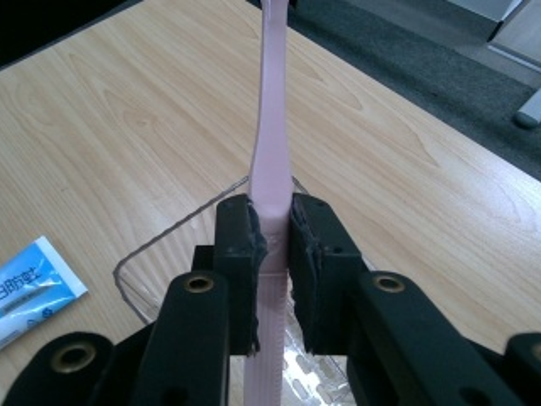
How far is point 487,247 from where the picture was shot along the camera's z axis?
0.934 feet

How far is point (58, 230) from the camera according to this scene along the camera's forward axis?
0.895 feet

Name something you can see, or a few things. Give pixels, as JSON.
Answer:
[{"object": "clear plastic cup", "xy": [159, 261]}, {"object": "pink toothbrush", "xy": [269, 153]}]

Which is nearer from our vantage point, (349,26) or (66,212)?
(66,212)

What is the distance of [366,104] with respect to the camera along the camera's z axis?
35.4 centimetres

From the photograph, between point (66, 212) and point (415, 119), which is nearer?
point (66, 212)

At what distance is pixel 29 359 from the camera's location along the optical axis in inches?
8.91

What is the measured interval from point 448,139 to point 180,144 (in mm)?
236

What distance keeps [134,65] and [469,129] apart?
1079 mm

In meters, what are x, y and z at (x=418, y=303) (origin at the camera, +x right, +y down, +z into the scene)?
(0.026, 0.018, 0.067)

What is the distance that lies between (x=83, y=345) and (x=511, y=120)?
1.378 metres

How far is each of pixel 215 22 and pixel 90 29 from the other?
0.143m

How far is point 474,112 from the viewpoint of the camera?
3.907ft

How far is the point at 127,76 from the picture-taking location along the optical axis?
0.361 meters

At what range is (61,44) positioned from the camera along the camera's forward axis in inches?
15.13

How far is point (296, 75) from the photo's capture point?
370mm

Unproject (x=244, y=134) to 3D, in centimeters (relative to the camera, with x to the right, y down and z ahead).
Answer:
(-2.4, -6.1, 32.9)

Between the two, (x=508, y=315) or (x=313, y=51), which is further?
(x=313, y=51)
